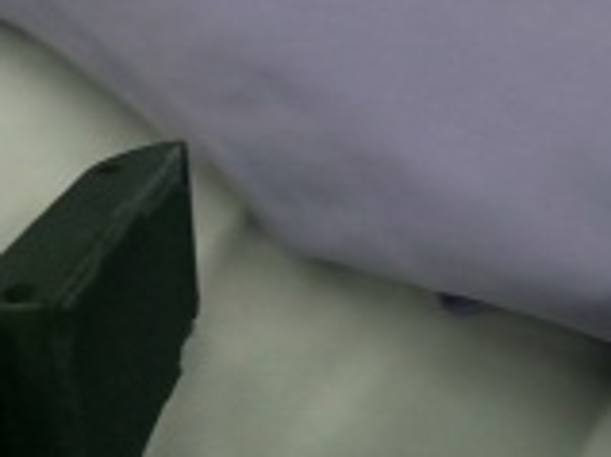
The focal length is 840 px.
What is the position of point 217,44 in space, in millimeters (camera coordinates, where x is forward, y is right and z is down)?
(100, -10, -22)

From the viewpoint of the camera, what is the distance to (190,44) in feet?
0.33

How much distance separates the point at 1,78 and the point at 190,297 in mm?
46

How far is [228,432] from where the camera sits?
0.11 meters

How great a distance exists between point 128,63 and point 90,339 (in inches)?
1.63

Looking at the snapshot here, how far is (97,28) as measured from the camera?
10.1cm

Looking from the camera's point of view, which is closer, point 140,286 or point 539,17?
point 140,286

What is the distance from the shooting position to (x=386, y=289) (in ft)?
0.39

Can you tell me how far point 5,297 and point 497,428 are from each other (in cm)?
6.9

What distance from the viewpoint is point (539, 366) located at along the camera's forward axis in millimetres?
116

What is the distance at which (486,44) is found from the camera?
114 mm

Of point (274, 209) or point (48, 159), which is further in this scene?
point (48, 159)

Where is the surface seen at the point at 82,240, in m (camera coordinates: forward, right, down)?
(0.077, -0.019, 0.001)

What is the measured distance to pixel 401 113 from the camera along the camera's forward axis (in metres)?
0.10

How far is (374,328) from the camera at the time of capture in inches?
4.64

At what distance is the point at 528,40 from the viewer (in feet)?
0.39

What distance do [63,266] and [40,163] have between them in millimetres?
56

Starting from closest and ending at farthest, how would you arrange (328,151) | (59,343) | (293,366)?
1. (59,343)
2. (328,151)
3. (293,366)

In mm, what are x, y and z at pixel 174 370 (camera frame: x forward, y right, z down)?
(110, -16, 18)

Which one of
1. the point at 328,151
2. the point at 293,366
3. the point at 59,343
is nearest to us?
the point at 59,343

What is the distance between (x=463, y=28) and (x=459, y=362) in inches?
1.84

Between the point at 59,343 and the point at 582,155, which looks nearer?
the point at 59,343
